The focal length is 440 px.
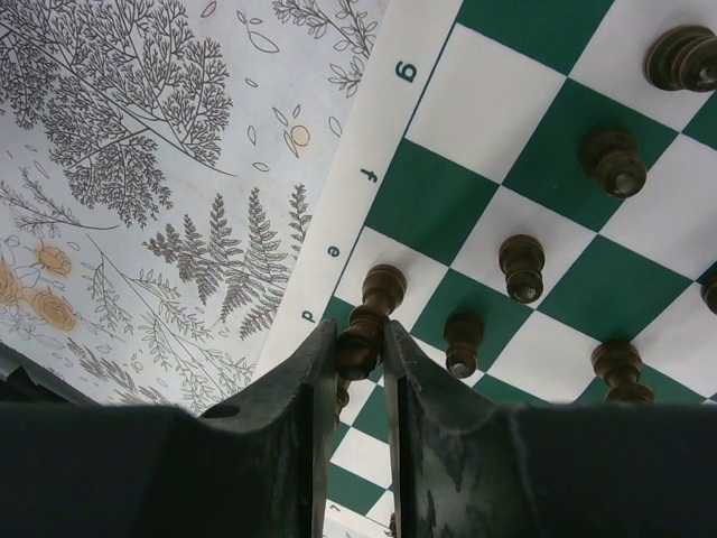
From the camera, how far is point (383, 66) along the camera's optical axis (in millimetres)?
139

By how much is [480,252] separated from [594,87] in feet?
0.21

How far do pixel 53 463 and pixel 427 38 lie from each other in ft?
0.45

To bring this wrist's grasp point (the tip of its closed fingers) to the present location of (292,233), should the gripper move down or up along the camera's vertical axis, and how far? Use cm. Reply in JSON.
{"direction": "up", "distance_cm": 3.6}

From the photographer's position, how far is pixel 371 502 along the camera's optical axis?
26.4cm

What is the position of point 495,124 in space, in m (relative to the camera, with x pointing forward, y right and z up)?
(0.139, 0.042, 0.047)

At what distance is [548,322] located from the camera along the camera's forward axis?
170 mm

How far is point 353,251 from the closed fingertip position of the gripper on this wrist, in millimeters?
40

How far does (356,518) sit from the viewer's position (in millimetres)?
277

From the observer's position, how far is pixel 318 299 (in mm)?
194

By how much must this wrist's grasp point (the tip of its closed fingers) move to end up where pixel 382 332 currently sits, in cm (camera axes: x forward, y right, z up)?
(0.1, 0.8, -0.1)

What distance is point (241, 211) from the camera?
0.18 metres

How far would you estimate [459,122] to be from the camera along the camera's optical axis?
14.2cm

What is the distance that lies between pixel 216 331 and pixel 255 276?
46 mm

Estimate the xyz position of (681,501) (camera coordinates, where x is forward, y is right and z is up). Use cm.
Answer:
(2.9, 2.1, -1.5)

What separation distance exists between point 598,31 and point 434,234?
3.10 inches

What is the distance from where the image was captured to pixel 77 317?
24.7 centimetres

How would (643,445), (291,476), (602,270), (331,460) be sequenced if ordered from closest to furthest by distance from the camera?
1. (643,445)
2. (291,476)
3. (602,270)
4. (331,460)

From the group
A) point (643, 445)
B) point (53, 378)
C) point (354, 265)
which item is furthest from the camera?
point (53, 378)

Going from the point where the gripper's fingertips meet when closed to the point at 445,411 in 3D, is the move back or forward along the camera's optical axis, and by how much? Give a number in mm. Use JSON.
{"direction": "back", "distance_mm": 76}

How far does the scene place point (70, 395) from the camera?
0.963 feet

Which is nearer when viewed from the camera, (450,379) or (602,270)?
(450,379)

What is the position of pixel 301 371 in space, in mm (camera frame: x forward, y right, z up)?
(98, -14, -22)

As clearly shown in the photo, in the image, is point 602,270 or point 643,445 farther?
point 602,270

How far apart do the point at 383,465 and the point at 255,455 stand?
0.20 meters

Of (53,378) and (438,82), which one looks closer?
(438,82)

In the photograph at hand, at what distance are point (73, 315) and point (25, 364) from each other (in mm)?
82
